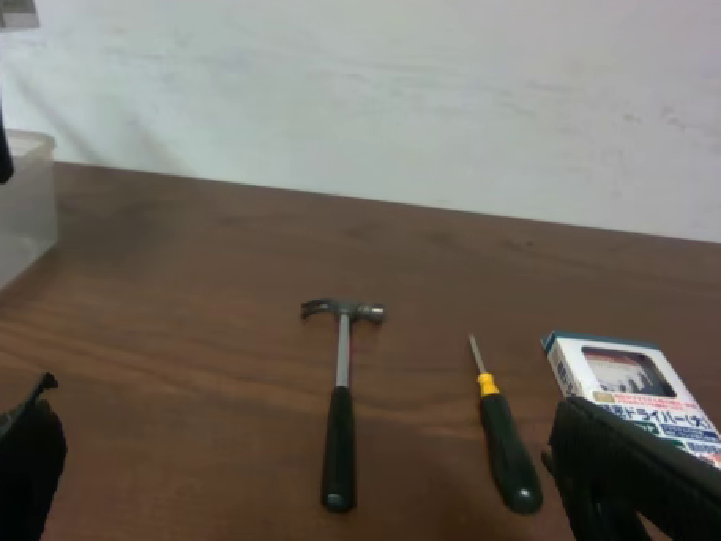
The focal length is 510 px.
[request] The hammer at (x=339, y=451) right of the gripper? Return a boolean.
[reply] True
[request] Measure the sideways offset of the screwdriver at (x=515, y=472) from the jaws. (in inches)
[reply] About 4.6 inches to the right, I think.
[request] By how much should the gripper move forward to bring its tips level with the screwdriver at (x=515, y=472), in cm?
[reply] 13.5 centimetres forward.
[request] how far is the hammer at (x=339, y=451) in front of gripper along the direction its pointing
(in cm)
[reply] 14.4 centimetres ahead.
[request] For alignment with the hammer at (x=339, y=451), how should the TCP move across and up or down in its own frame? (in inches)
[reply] You'd move 0.8 inches to the right and 5.9 inches down.
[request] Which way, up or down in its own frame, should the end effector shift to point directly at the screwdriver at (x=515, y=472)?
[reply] The gripper should go down.
